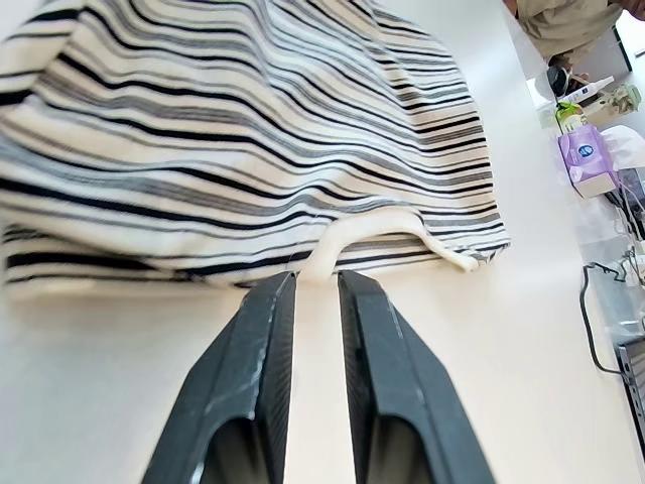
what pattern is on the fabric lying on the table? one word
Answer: striped
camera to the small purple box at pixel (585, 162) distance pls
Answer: It's 61.3 centimeters away.
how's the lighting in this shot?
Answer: it's bright, with the table surface looking washed out in places.
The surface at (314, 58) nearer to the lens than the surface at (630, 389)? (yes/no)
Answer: yes
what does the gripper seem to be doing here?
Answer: handling a piece of cloth
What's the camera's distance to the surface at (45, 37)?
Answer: Maybe 11.1 centimeters.
